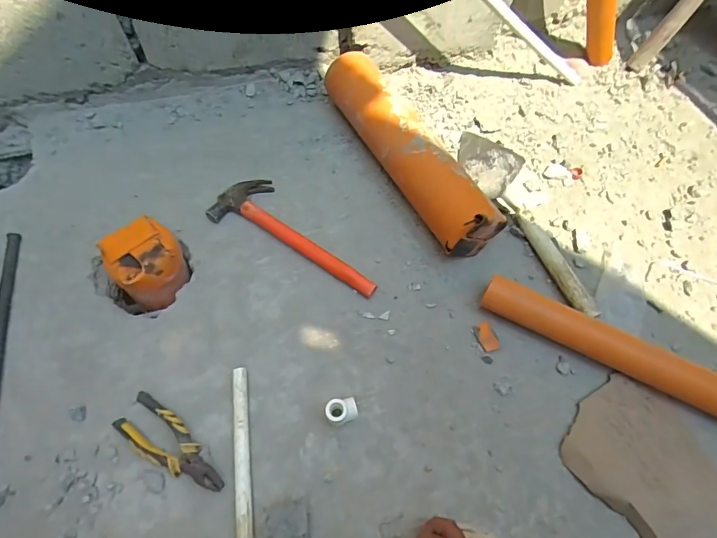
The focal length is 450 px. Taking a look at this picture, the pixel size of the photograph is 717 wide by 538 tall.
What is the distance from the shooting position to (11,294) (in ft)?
2.384

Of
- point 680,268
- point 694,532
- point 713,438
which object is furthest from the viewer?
point 680,268

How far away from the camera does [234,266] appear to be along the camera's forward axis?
0.773 meters

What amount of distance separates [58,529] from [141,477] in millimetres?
107

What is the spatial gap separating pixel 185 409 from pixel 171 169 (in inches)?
17.55

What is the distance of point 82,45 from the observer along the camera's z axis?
2.627 feet

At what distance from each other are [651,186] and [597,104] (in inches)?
8.49

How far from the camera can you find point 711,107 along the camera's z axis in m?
0.900

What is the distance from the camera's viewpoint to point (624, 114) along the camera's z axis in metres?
0.912

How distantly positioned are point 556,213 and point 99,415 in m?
0.789

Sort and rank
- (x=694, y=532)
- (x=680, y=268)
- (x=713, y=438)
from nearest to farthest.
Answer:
(x=694, y=532)
(x=713, y=438)
(x=680, y=268)

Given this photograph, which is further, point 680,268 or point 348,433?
point 680,268

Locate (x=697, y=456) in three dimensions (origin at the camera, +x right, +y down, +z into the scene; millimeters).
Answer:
(471, 260, 609)

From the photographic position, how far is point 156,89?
90.1cm

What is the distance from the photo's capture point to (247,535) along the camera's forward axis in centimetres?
57.4

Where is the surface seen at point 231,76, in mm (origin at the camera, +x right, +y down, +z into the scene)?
(-256, -389, 927)

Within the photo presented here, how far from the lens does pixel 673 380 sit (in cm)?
62.8

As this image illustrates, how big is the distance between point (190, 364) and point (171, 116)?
1.654 ft

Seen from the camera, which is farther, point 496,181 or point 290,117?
point 290,117

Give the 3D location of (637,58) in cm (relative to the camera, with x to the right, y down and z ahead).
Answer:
(61.5, -46.5, 97.4)

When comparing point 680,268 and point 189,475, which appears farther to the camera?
point 680,268

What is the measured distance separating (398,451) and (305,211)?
17.14 inches

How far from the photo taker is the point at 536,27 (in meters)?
1.002
